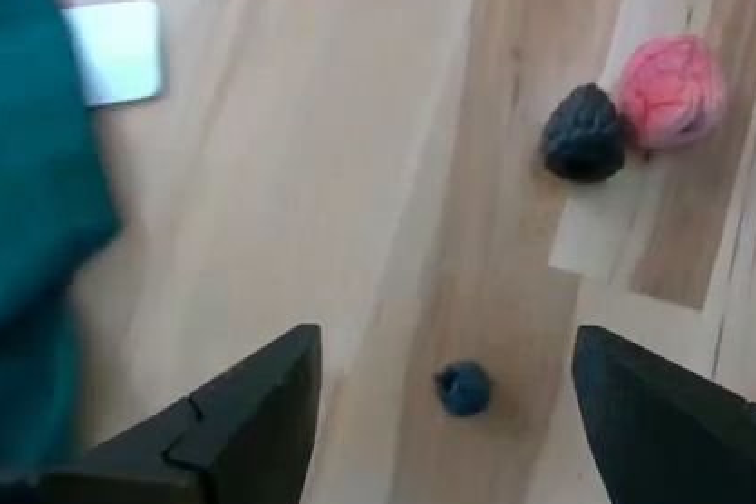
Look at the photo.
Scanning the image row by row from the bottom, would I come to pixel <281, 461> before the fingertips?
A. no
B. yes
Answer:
B
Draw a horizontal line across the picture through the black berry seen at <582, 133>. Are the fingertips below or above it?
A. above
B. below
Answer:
B
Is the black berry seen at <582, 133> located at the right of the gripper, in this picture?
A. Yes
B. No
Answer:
A
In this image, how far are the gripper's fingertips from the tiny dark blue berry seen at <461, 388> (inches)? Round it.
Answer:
2 inches
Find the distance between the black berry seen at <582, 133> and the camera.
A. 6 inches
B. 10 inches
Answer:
A
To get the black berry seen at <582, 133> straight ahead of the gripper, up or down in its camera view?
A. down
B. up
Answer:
B
